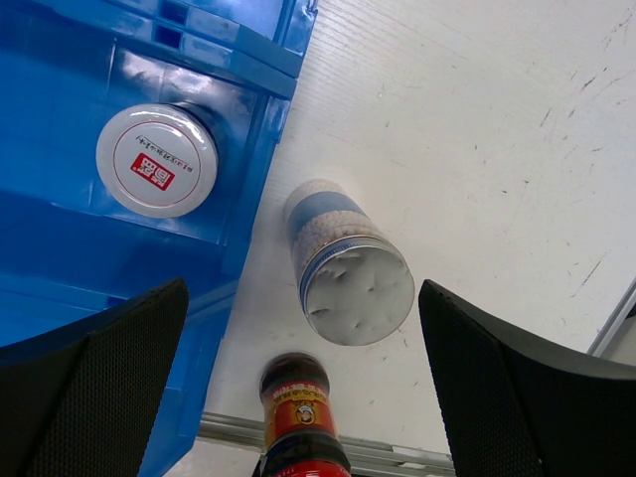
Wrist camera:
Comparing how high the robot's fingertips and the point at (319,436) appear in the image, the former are higher.
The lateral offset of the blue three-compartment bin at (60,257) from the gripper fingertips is 5.8 inches left.
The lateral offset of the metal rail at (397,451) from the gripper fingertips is 3.9 inches right.
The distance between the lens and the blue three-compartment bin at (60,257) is 9.0 inches.
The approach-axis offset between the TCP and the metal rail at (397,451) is 0.6 inches.
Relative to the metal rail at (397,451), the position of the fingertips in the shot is higher.
